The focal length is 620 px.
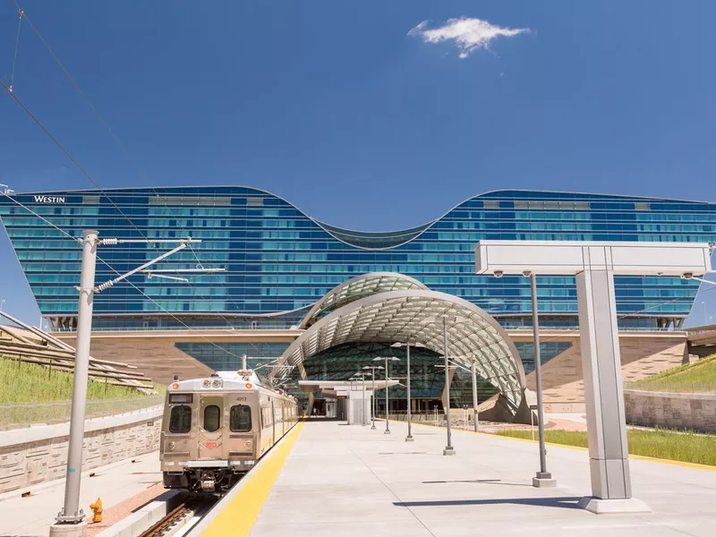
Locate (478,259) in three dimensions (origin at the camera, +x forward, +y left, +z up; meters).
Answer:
(11.59, -2.27, 0.18)

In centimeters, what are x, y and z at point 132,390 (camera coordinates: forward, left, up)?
(3584, 1316, -712)

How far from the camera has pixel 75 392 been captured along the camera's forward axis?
36.5ft

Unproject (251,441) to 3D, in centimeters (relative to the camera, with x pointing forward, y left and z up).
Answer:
(1730, 301, -487)

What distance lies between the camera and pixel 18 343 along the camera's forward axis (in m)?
27.0

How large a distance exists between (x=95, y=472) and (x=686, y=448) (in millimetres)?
21793

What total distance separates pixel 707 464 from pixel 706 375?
33.8m

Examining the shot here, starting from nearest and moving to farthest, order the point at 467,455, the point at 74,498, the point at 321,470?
the point at 74,498
the point at 321,470
the point at 467,455

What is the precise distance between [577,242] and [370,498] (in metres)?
6.44

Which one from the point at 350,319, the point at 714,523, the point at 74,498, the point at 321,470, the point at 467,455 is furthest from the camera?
the point at 350,319

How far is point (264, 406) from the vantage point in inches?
783

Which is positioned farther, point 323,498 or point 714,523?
point 323,498

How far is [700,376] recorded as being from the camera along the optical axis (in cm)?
4791

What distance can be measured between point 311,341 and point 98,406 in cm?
5066

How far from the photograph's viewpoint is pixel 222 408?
56.5 ft

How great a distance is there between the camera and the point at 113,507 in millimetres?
15484

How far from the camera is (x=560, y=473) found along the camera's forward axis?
16.2 m

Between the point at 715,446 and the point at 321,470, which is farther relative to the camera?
the point at 715,446

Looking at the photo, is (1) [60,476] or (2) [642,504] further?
(1) [60,476]

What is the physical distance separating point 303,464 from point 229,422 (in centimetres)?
406

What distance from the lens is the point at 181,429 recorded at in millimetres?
16719

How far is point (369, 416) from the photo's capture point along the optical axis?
60125mm

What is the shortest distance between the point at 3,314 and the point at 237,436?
14.1 metres
